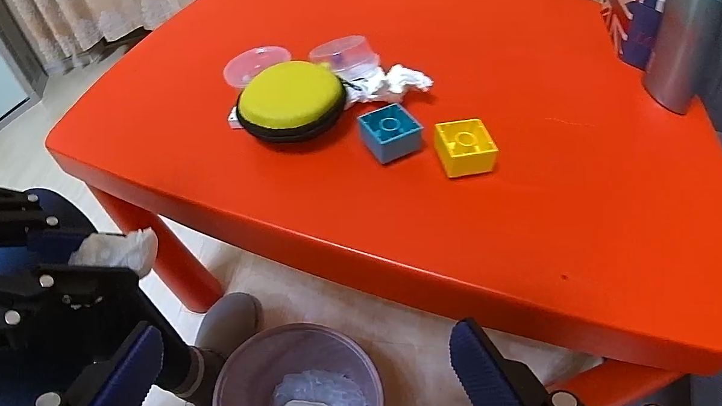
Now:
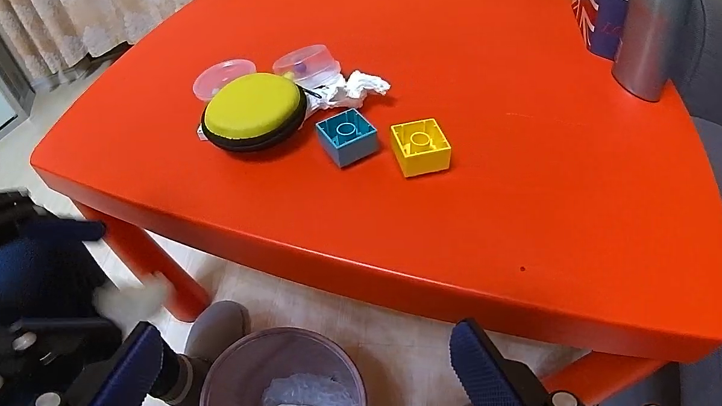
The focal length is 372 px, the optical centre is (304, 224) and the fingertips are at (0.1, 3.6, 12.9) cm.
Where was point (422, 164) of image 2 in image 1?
[467, 165]
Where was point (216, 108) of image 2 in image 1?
[251, 95]
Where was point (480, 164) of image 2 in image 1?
[520, 168]
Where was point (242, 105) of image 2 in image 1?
[281, 94]
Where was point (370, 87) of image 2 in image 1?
[412, 83]
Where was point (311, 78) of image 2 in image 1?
[350, 69]
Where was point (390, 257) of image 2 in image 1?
[433, 259]
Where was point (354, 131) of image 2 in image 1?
[398, 126]
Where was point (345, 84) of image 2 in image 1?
[386, 77]
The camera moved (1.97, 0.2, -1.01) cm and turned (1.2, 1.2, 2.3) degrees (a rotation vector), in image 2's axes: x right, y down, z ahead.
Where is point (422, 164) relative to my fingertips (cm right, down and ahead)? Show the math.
In image 1: (467, 165)
Lens distortion: too large to triangulate
Depth by eye: about 22.4 cm
Right of the camera: about 7.5 cm
Down from the camera: about -3.8 cm
From the fingertips = (right, down, depth) - fingertips = (7.5, -3.8, 22.4) - (0.1, 3.6, 12.9) = (7.4, -7.4, 9.5) cm
Between the fingers? no
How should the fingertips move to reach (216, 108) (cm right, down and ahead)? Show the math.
In image 1: (251, 95)
Lens distortion: too large to triangulate
Depth by eye: about 26.5 cm
Right of the camera: about -6.6 cm
Down from the camera: about -8.7 cm
From the fingertips = (right, down, depth) - fingertips = (-6.6, -8.7, 26.5) - (0.1, 3.6, 12.9) = (-6.7, -12.3, 13.6) cm
Between the fingers? no
